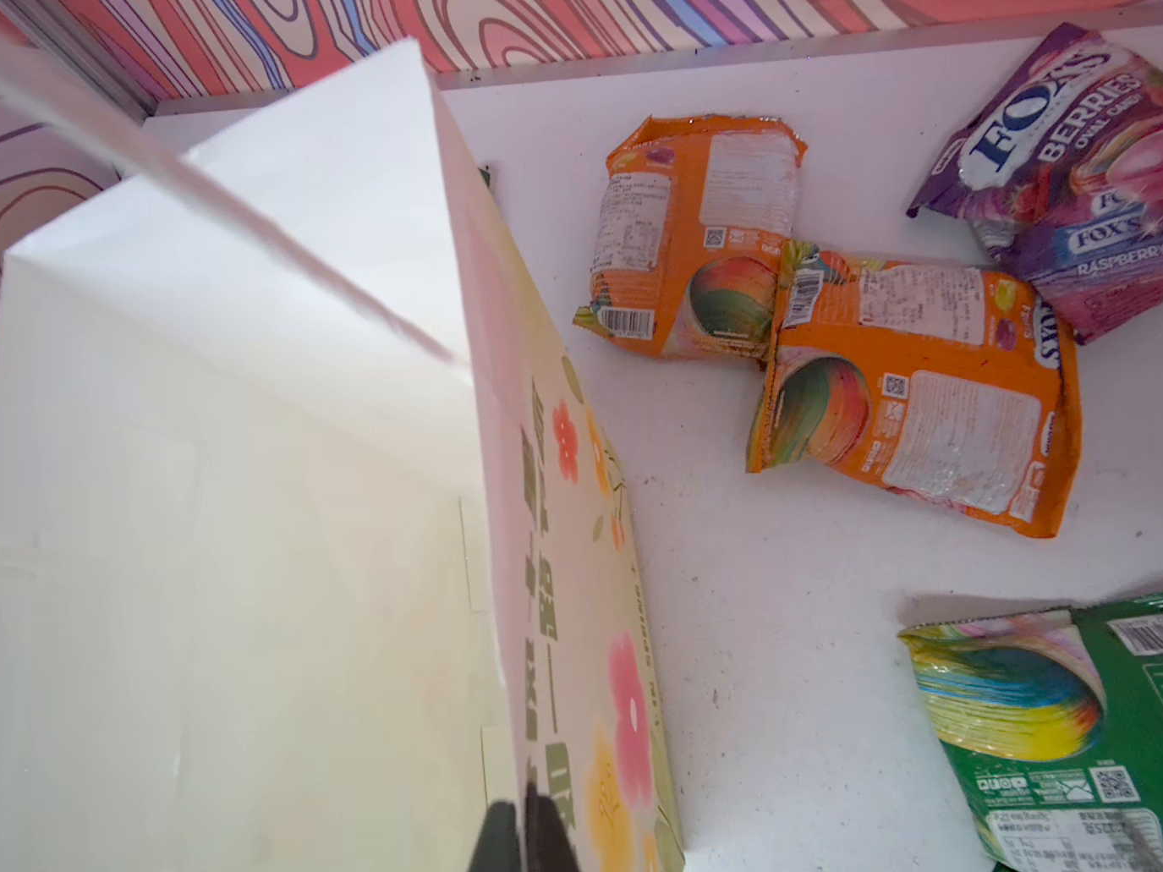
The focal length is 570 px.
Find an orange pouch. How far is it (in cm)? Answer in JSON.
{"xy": [920, 378], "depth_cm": 28.8}
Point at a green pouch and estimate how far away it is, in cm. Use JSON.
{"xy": [1157, 833], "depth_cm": 22.2}
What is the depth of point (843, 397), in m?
0.292
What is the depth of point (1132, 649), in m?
0.248
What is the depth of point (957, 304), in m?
0.296
